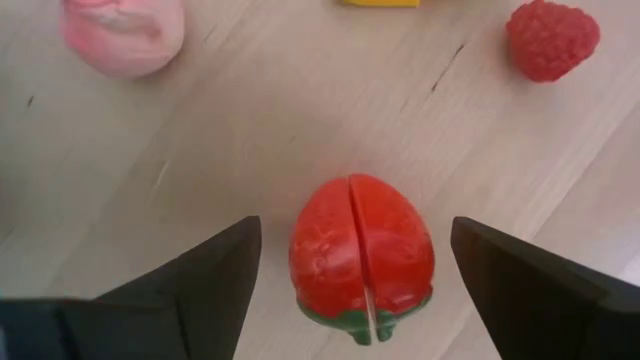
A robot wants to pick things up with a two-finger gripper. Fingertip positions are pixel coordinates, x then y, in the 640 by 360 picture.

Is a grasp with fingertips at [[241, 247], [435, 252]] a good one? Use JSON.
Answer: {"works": true}

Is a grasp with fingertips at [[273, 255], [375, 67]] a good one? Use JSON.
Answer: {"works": false, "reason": "slips"}

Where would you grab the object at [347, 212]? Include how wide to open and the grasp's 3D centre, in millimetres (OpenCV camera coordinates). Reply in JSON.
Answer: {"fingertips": [[262, 297], [425, 177]], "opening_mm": 68, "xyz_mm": [9, 20, 109]}

